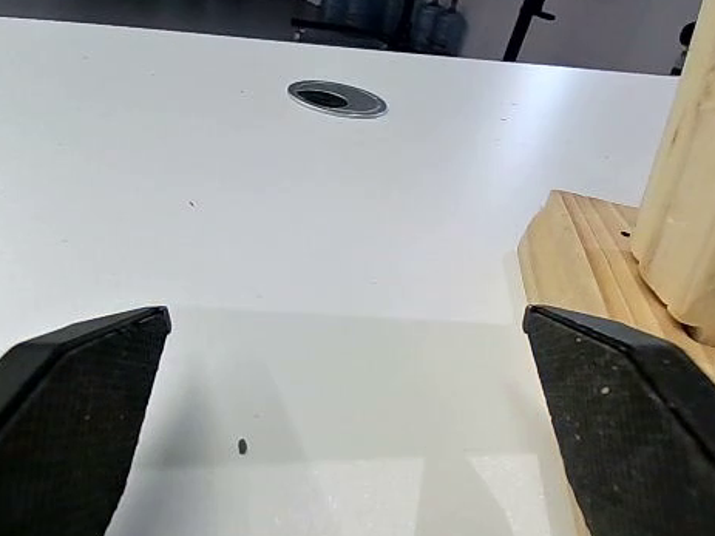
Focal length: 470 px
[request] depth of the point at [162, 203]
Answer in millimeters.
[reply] 168
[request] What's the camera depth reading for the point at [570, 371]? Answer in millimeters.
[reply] 82
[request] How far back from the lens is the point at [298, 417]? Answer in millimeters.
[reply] 109
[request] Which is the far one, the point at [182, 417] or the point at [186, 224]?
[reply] point at [186, 224]
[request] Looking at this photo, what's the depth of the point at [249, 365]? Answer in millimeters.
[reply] 118
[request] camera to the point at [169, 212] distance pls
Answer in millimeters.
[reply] 165
